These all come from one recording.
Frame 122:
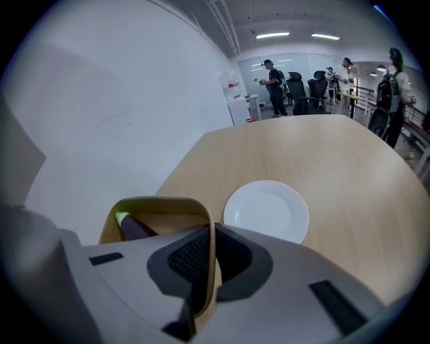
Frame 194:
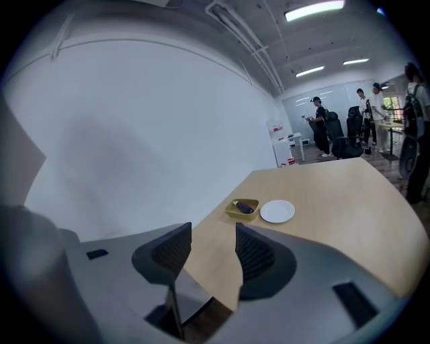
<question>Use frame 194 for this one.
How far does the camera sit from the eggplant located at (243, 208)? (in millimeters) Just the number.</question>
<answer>480</answer>
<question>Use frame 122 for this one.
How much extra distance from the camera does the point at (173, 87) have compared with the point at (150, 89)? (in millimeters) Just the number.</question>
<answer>123</answer>
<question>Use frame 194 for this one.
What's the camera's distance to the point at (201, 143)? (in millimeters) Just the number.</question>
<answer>619</answer>
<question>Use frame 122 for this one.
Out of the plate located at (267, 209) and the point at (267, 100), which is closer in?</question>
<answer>plate located at (267, 209)</answer>
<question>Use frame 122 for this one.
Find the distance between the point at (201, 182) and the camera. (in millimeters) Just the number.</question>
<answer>319</answer>
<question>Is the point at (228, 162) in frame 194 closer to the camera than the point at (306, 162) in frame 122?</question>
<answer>No.</answer>
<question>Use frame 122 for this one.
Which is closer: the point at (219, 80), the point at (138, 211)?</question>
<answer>point at (138, 211)</answer>
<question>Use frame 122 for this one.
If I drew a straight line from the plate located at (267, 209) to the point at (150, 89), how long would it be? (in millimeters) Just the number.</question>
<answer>606</answer>
